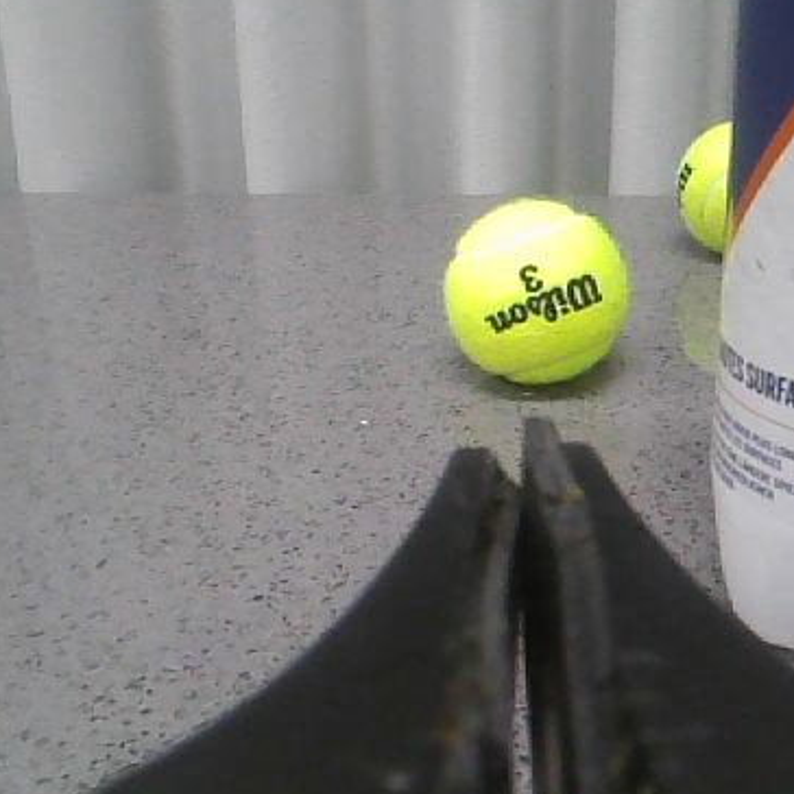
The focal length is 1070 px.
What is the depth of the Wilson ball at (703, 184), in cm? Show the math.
Physical span ≈ 5.5 cm
Edges: (700, 240), (706, 131)
Span in pixels = sqrt((706 - 700)^2 + (240 - 131)^2) = 109 px
Depth = focal length * physical span / span in pixels = 1070 * 5.5 / 109 = 54.0 cm
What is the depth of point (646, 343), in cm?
43.6
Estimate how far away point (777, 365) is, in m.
0.228
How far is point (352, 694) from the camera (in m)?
0.070
